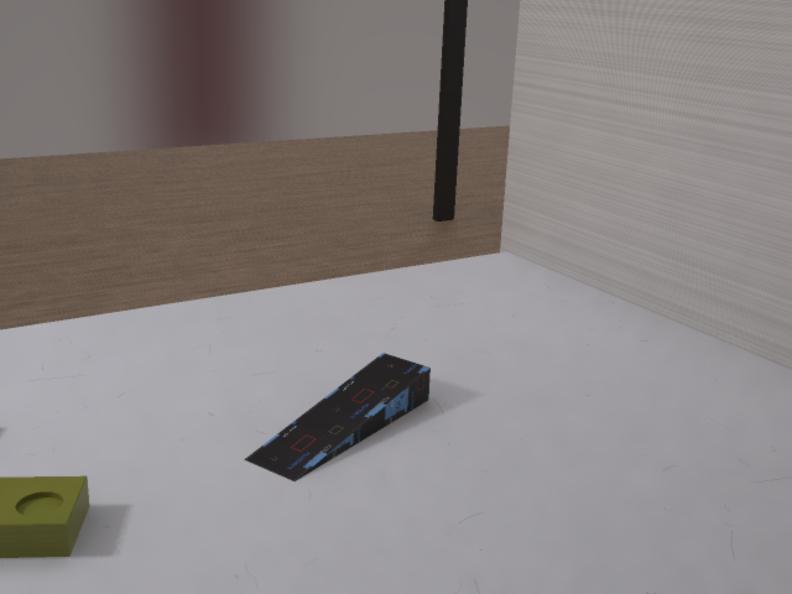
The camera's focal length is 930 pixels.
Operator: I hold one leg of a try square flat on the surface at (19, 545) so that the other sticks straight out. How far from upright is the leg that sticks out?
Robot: 90°
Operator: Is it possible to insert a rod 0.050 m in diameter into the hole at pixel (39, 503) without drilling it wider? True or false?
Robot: false
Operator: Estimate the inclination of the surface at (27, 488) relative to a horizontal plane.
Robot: 1°
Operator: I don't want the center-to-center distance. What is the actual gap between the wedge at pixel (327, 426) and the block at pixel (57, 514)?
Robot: 0.104 m
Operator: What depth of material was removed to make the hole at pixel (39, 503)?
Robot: 0.004 m
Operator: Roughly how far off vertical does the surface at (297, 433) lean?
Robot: 80°
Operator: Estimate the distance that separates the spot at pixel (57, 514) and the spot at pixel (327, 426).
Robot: 0.197 m
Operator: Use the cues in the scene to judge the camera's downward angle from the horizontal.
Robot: 19°
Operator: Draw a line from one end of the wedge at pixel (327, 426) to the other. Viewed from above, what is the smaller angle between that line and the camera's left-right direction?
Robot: 55°
